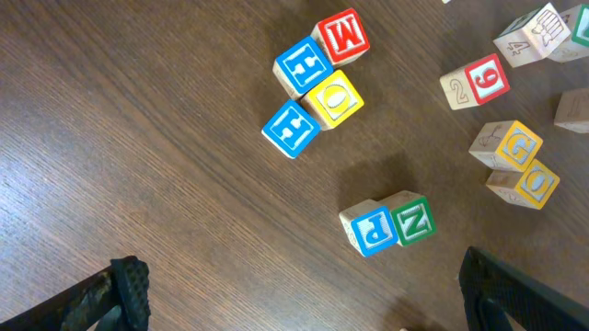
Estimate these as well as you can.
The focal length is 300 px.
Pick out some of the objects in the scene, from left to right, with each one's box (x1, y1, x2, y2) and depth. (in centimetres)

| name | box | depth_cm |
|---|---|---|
| wooden letter block | [261, 100, 320, 159] | 20.5 |
| wooden letter block | [272, 37, 333, 99] | 20.3 |
| wooden letter block | [301, 70, 364, 131] | 20.8 |
| wooden letter block | [311, 8, 370, 67] | 20.6 |
| wooden letter block | [340, 200, 398, 257] | 21.6 |
| wooden letter block | [380, 191, 436, 246] | 22.0 |
| wooden letter block | [440, 54, 510, 110] | 22.1 |
| wooden letter block | [468, 120, 543, 172] | 22.6 |
| wooden letter block | [486, 159, 560, 210] | 23.2 |
| wooden letter block | [493, 3, 571, 67] | 22.5 |

